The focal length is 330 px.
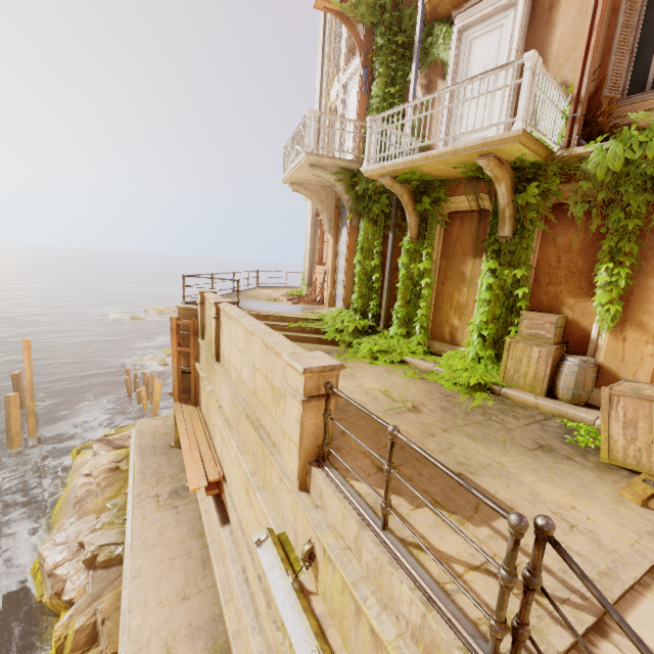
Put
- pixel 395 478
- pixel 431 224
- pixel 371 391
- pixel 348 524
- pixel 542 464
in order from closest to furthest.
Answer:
pixel 348 524 → pixel 395 478 → pixel 542 464 → pixel 371 391 → pixel 431 224

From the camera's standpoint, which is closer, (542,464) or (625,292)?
(542,464)

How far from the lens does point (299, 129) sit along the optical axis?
10.0 metres

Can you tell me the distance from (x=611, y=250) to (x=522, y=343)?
2076 millimetres

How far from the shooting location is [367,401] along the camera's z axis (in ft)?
18.9

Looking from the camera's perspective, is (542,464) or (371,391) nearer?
(542,464)

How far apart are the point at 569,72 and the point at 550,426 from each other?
21.5ft

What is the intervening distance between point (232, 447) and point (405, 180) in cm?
686

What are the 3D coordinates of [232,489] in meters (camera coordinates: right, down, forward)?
(-2.05, 3.54, 7.09)

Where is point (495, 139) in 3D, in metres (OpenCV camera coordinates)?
(2.79, -3.11, 5.42)

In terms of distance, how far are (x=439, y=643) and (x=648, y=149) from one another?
6.96 metres

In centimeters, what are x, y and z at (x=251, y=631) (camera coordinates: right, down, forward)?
(-116, 470, 505)

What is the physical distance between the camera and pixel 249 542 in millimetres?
5965

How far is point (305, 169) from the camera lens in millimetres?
10211

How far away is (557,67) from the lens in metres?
6.32

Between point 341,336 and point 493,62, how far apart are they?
23.7 feet

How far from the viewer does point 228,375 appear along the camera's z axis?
747cm

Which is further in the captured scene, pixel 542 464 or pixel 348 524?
pixel 542 464

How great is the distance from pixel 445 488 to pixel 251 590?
4.31 meters

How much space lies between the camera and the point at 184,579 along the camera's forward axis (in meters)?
7.02

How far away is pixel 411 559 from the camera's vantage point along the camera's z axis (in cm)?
263

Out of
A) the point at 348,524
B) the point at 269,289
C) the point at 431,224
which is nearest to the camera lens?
the point at 348,524

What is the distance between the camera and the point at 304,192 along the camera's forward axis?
1216 cm
